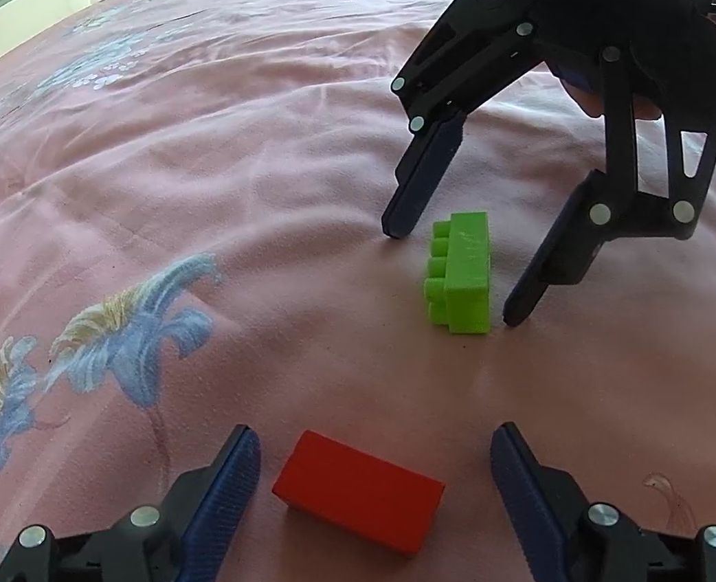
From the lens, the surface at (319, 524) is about 3.9 inches away.
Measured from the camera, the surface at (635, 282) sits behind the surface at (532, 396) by 1.0 inches.
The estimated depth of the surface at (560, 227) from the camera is 4.9 inches.
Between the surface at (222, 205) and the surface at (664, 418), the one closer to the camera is the surface at (664, 418).
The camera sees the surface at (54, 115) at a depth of 12.7 inches.
